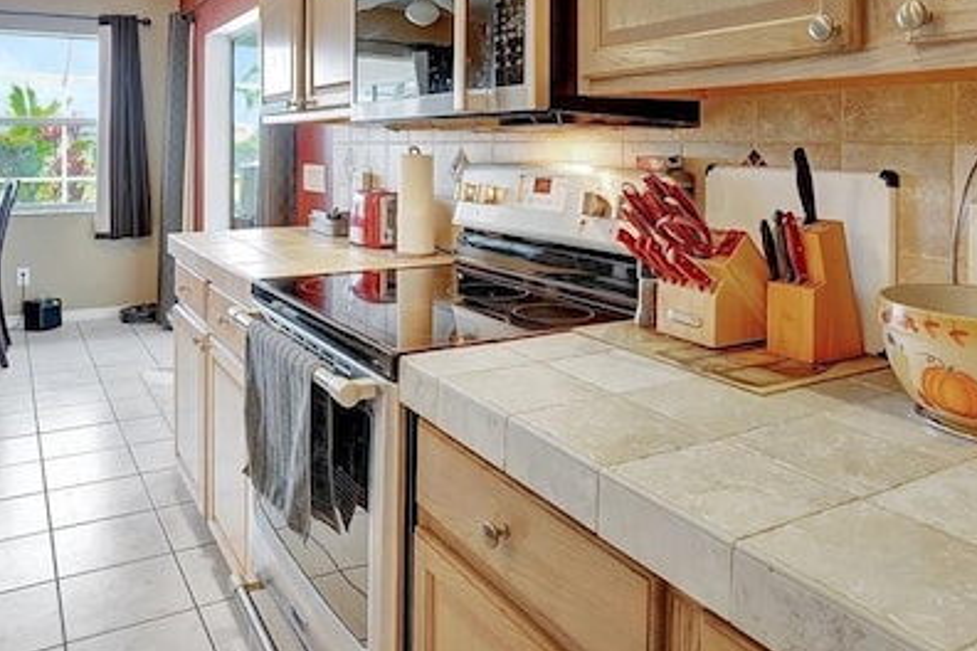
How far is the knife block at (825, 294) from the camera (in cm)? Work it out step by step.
Endpoints: (816, 220), (816, 365)
Physical size: about 21.5 cm
Size in the image = 365 - 220 = 145 px
Focal length: about 800 px
Depth = focal length * physical size / size in the image = 800 * 21.5 / 145 = 118.6 cm
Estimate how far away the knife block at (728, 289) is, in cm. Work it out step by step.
Endpoints: (717, 229), (717, 348)
Physical size: about 18.6 cm
Size in the image = 348 - 229 = 119 px
Depth = focal length * physical size / size in the image = 800 * 18.6 / 119 = 125.0 cm
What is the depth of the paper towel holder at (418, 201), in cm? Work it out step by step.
Endpoints: (416, 145), (415, 255)
Physical size: about 31.9 cm
Size in the image = sqrt((416 - 415)^2 + (255 - 145)^2) = 110 px
Depth = focal length * physical size / size in the image = 800 * 31.9 / 110 = 232.0 cm
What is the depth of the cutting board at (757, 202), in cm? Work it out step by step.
Endpoints: (702, 205), (899, 205)
Physical size: about 29.8 cm
Size in the image = 899 - 702 = 197 px
Depth = focal length * physical size / size in the image = 800 * 29.8 / 197 = 121.0 cm
